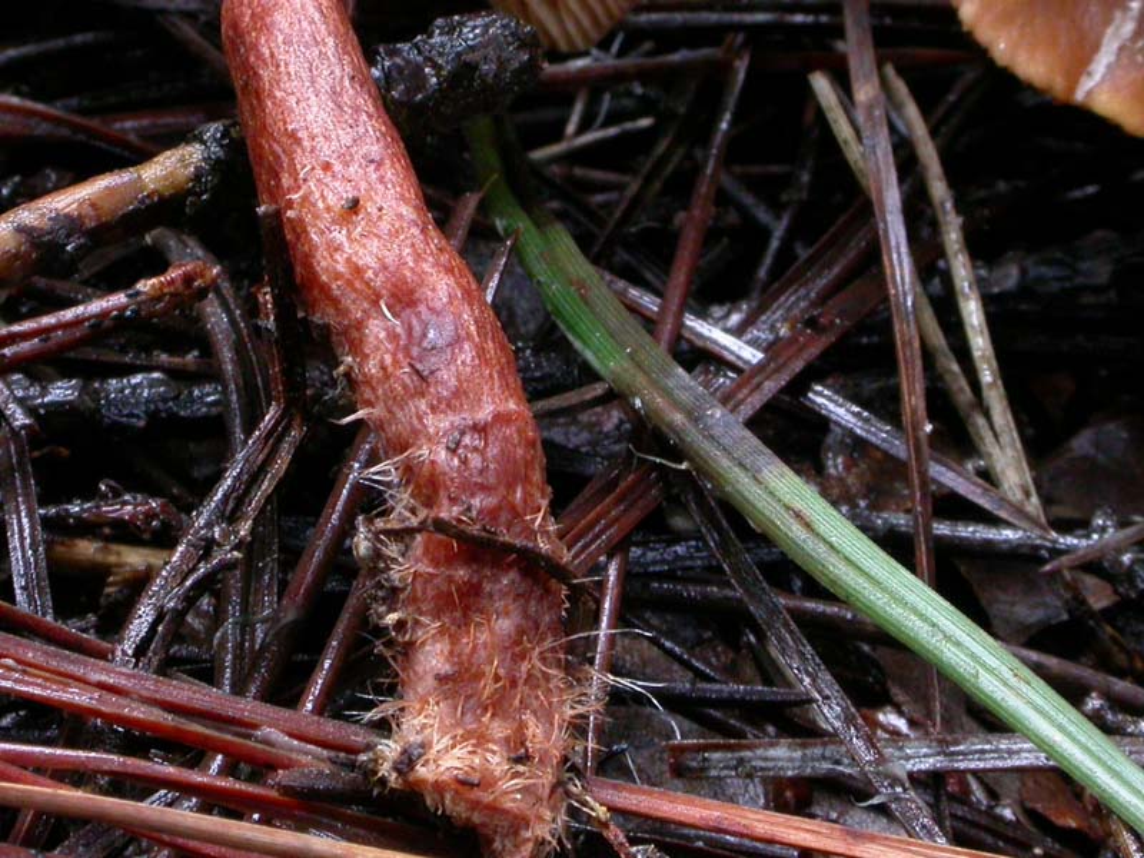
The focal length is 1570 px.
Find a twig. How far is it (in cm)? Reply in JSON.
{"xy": [810, 672], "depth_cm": 9.6}
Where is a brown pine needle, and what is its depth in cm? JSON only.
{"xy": [968, 298], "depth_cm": 11.7}
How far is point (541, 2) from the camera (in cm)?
11.9
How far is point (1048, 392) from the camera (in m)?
0.12
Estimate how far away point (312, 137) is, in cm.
9.4
